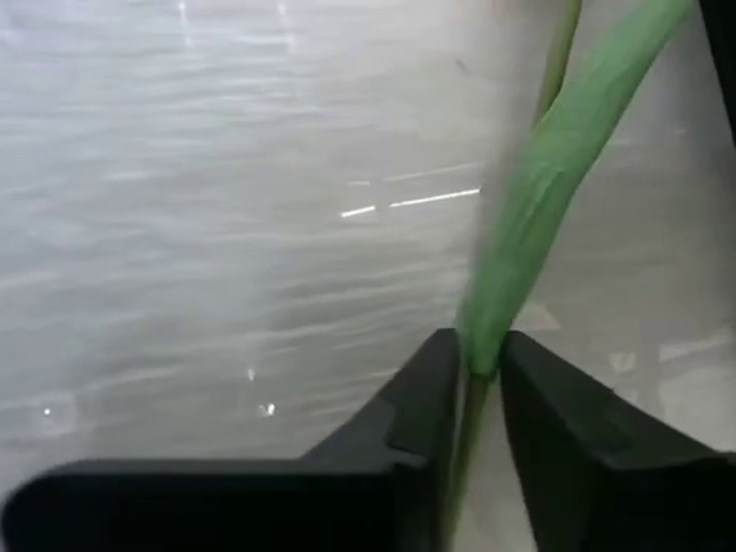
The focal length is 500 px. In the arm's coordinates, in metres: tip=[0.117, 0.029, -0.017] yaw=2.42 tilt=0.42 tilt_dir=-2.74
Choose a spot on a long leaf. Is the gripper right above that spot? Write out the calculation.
Long leaf: at (480, 356)
Spot straight below the gripper: (491, 357)
Offset right in the picture ≈ -0.005 m
Offset up in the picture ≈ 0.002 m
Picture right, in the arm's axes = (cos(yaw), sin(yaw)) = (cos(2.42), sin(2.42)) = (-0.751, 0.661)
Picture up, in the arm's axes = (-sin(yaw), cos(yaw)) = (-0.661, -0.751)
Move = offset right · picture right + offset up · picture up = -0.005 · (-0.751, 0.661) + 0.002 · (-0.661, -0.751) = (0.002, -0.005) m
Target = tip + move = (0.117, 0.029) + (0.002, -0.005) = (0.119, 0.024) m
Length of the move = √(0.002² + (-0.005)²) = 0.005 m
Lined up (within 0.02 m)? 0.005 < 0.02, so yes
